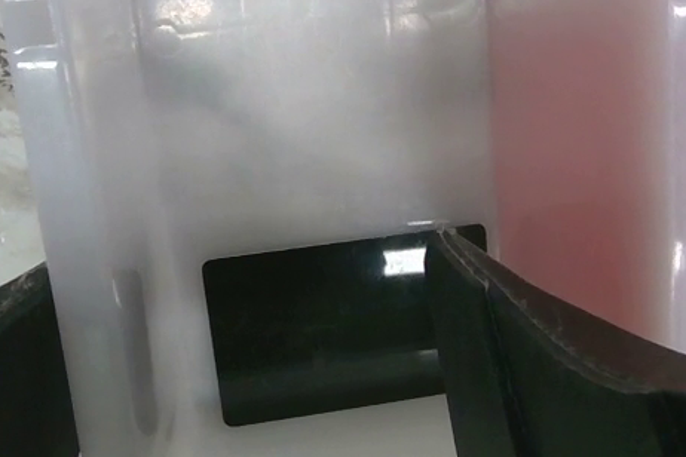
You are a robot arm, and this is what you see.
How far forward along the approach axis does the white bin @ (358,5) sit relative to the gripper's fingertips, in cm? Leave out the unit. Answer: 7.0
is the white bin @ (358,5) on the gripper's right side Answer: yes
